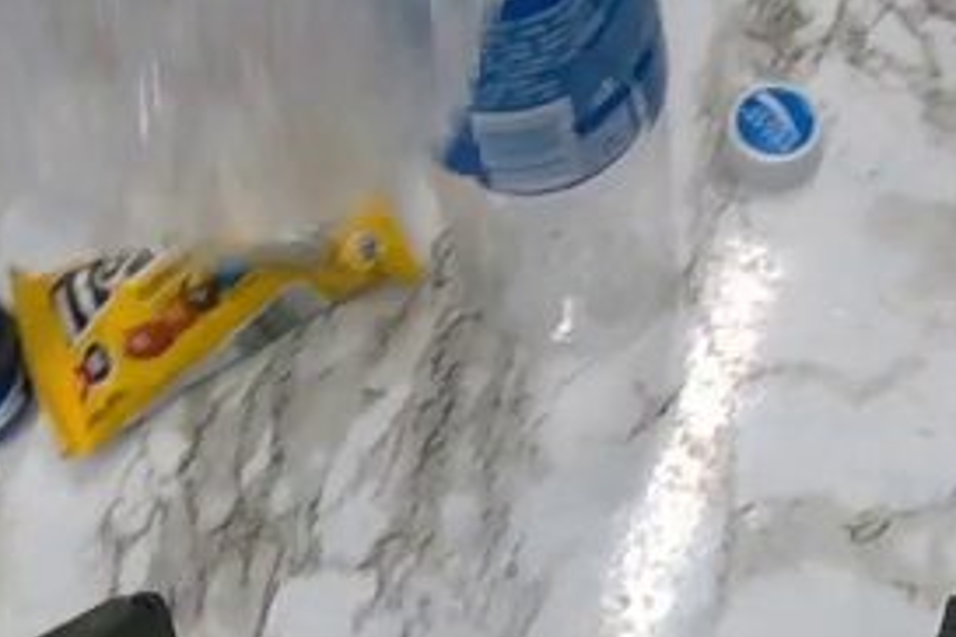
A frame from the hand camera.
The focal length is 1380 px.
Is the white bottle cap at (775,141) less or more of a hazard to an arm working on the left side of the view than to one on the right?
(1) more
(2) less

2

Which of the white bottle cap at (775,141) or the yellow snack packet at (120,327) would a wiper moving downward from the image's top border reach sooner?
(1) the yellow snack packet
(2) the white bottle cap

2

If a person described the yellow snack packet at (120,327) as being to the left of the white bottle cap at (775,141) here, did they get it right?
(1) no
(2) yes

2

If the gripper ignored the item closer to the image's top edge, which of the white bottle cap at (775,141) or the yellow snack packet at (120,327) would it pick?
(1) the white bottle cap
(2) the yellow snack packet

2

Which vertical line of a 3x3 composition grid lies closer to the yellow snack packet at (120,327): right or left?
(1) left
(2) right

1

